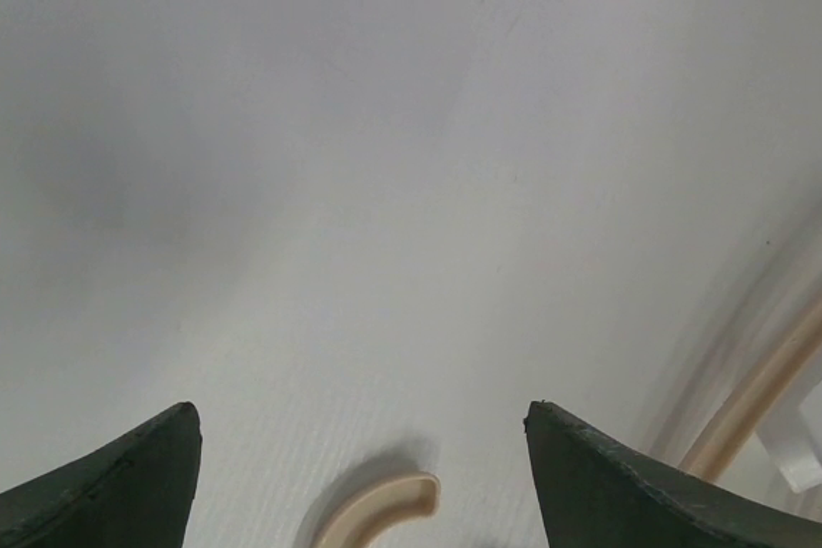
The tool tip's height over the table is 58 millimeters.
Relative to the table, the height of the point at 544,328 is 0 millimeters.
